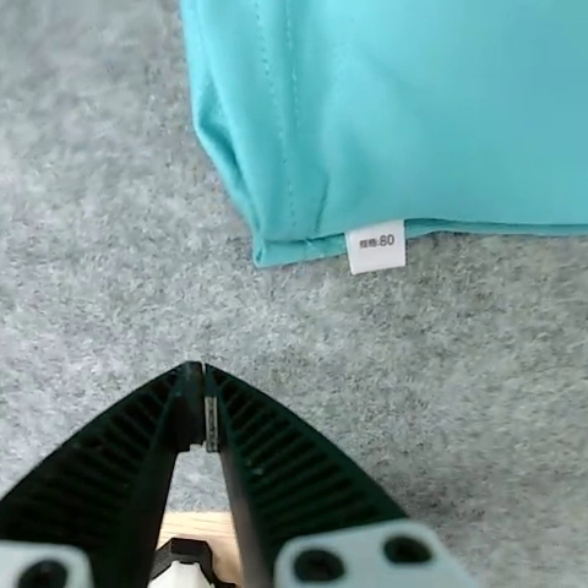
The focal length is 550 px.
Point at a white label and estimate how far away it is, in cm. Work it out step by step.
Location: (379, 245)
Edges: (346, 252), (406, 242)
Size in the image = √((406 − 346)² + (252 − 242)²) = 61 px
Real size ≈ 1.6 cm
Depth = focal length × real size / size in the image = 550 × 1.6 / 61 = 14.4 cm
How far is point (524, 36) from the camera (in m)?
0.120
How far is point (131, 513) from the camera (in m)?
0.086
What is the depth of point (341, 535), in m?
0.078
